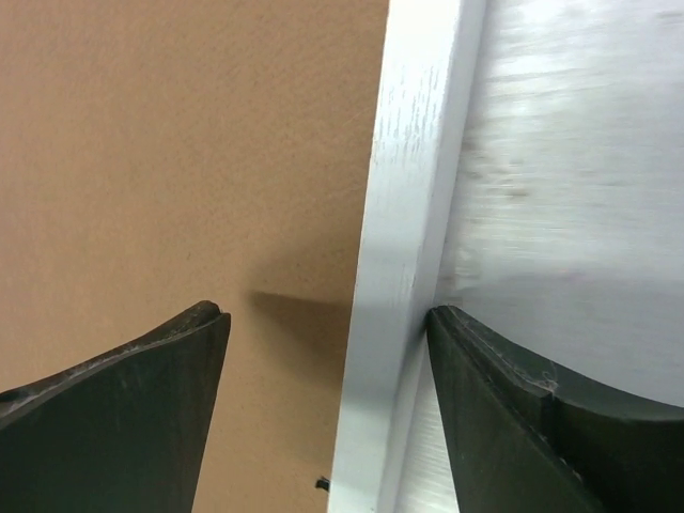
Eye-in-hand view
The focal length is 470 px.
<question>What's the distance from my viewpoint to pixel x=324, y=206?</question>
<answer>Around 14.5 cm</answer>
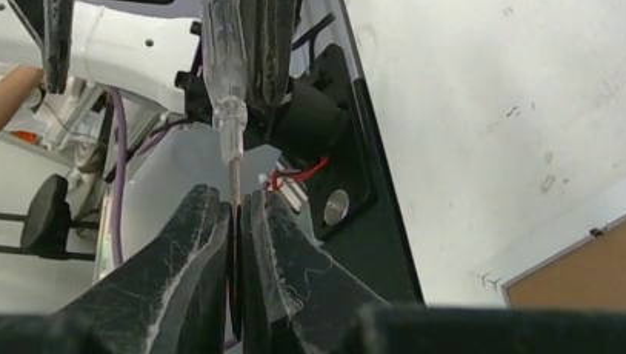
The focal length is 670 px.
<question>What's the distance from my viewpoint to pixel x=488, y=146?</question>
<answer>Around 45.2 cm</answer>
